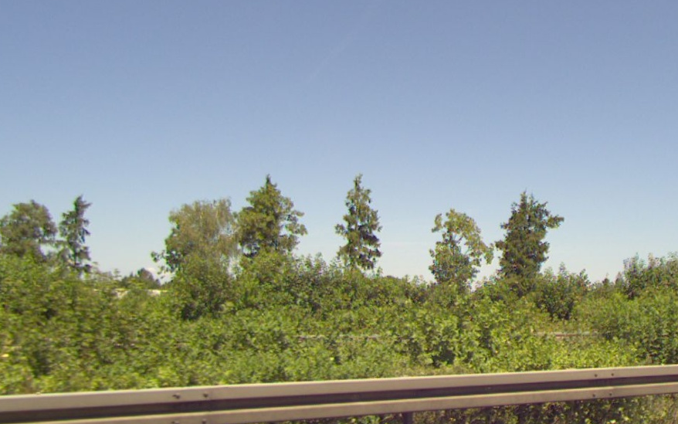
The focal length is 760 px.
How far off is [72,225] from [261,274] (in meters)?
44.8

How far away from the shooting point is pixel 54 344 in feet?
21.4

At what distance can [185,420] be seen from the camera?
584 cm

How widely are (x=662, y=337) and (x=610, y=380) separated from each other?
232 centimetres

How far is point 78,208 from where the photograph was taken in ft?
248

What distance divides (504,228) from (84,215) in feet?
130

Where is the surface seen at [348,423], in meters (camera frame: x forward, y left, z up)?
(6.70, -0.09, -1.81)

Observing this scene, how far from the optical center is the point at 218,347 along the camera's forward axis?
7.20 meters

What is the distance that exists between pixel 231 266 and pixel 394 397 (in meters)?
29.2

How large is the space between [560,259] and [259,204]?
30735 millimetres

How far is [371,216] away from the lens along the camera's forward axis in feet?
211

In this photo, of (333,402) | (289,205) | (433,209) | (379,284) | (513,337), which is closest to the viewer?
(333,402)

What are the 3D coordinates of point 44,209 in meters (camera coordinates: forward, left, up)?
(78.19, 27.75, -0.01)

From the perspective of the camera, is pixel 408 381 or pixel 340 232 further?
pixel 340 232

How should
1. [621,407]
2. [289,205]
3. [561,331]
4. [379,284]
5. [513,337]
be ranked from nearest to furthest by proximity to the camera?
[621,407] < [513,337] < [561,331] < [379,284] < [289,205]

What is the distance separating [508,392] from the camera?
22.5 feet

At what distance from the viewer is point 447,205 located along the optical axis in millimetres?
62566

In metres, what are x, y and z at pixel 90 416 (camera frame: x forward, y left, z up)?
(5.54, 1.72, -1.39)

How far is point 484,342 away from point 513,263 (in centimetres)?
4999

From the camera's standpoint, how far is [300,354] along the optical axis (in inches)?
280

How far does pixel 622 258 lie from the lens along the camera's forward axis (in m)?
45.2

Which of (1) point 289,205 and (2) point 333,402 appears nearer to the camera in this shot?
(2) point 333,402

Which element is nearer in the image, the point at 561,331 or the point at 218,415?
the point at 218,415
